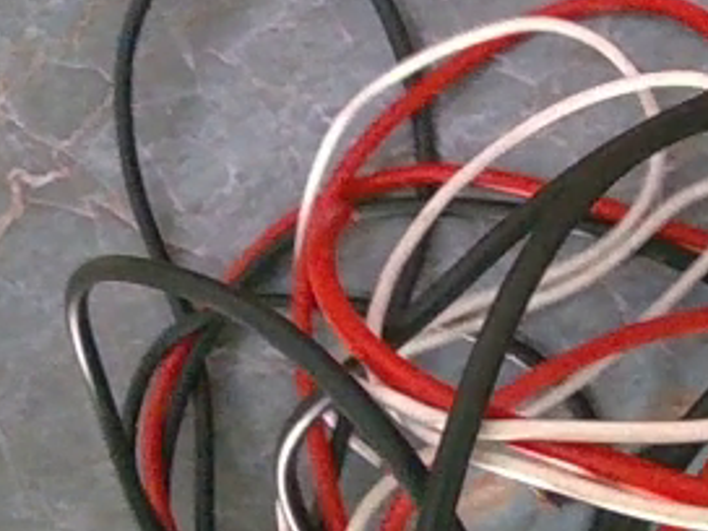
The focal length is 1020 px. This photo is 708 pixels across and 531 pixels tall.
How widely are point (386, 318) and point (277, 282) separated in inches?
1.00

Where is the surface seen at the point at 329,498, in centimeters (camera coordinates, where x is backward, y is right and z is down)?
(-16.0, -0.4, 3.6)

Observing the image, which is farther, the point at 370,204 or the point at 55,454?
the point at 55,454

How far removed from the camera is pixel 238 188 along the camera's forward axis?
0.598 ft

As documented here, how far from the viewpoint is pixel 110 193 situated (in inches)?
7.65

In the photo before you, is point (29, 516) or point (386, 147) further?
point (29, 516)

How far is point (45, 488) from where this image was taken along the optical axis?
0.205 metres

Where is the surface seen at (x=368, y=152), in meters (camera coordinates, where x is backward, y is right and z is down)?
(-0.167, 0.003, -0.019)

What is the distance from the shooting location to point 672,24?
149 millimetres

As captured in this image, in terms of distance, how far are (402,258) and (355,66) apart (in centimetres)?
3.5

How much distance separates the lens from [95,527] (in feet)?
0.655

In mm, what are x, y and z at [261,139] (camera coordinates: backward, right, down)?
(-180, -16, -22)

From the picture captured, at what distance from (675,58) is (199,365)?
96 mm

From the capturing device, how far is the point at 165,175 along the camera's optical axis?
0.619 ft

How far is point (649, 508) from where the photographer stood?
3.87 inches

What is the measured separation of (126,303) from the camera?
194 millimetres

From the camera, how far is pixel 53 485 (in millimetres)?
204

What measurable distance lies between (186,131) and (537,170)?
66 mm

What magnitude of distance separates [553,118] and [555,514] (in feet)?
0.204
